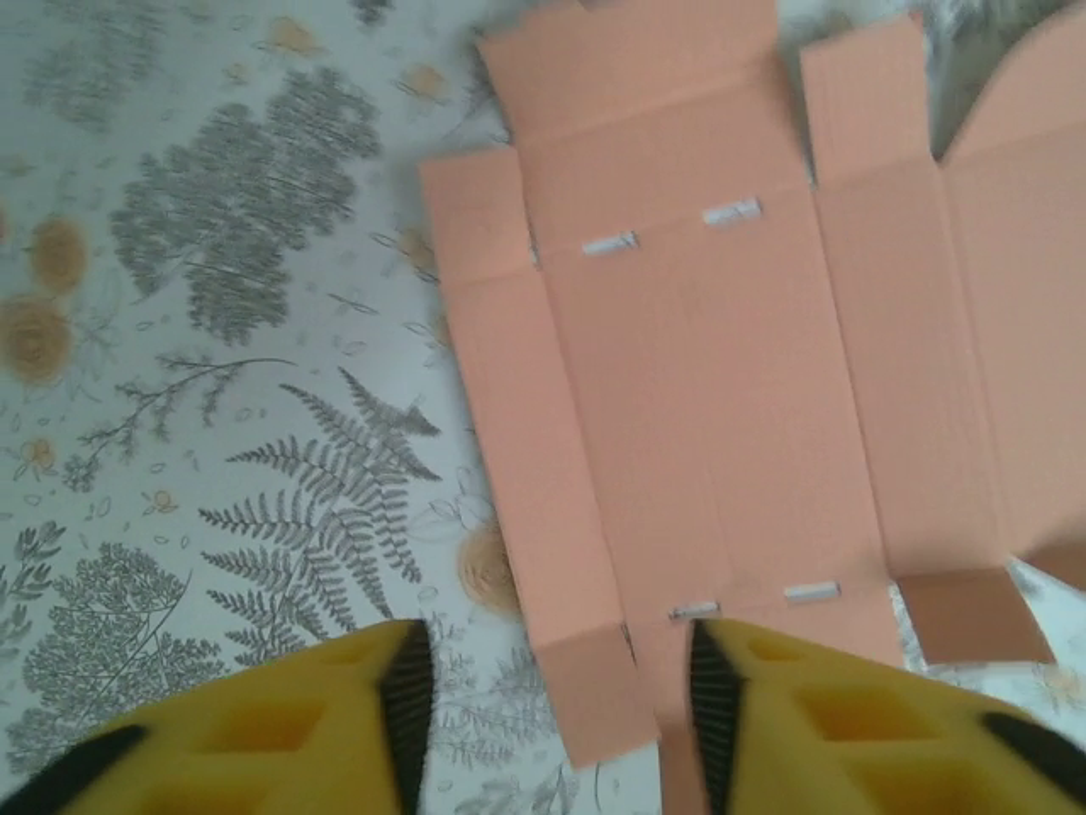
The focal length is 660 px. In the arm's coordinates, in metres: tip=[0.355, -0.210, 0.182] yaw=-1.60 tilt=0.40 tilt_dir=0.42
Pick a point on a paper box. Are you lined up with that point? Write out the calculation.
Paper box: at (713, 425)
Where the gripper would land: (635, 457)
Error right in the picture ≈ 0.030 m
Error up in the picture ≈ 0.013 m
Picture right, in the arm's axes = (cos(yaw), sin(yaw)) = (cos(-1.60), sin(-1.60)) = (-0.029, -1.000)
Picture up, in the arm's axes = (-sin(yaw), cos(yaw)) = (1.000, -0.029)
Move = error right × picture right + error up × picture up = 0.030 × (-0.029, -1.000) + 0.013 × (1.000, -0.029) = (0.012, -0.030) m
Goal = tip + move = (0.355, -0.210) + (0.012, -0.030) = (0.367, -0.240) m
Distance to move = √(0.012² + (-0.030)²) = 0.032 m
Lined up (within 0.02 m)? 0.032 ≥ 0.02, so no
